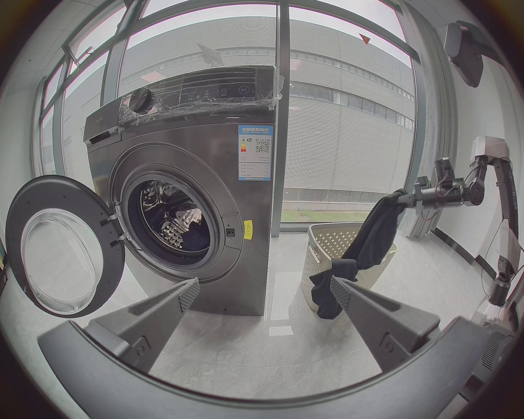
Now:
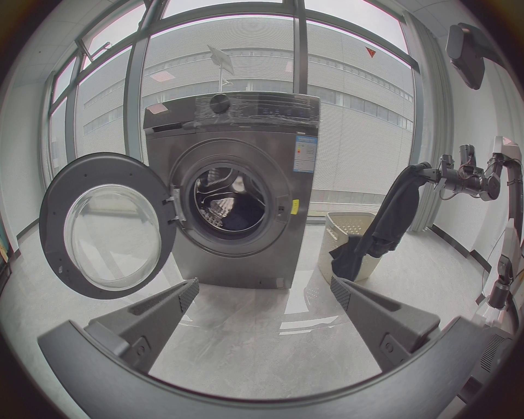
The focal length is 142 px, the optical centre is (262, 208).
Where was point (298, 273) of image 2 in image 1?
[276, 295]
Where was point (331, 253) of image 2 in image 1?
[311, 278]
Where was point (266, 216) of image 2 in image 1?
[213, 240]
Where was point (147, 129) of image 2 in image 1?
[87, 141]
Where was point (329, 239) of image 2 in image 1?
[311, 259]
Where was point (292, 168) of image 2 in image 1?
[237, 175]
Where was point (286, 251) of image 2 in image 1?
[247, 281]
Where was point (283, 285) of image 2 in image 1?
[254, 312]
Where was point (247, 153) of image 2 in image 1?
[176, 159]
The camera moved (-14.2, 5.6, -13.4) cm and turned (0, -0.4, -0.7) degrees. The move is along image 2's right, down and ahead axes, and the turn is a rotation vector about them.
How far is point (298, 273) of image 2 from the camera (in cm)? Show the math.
Same point in image 1: (276, 295)
Lens distortion: too large to triangulate
Estimated depth ~ 77.4 cm
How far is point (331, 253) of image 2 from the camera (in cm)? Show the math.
Same point in image 1: (311, 278)
Lens distortion: too large to triangulate
Estimated depth ~ 63.0 cm
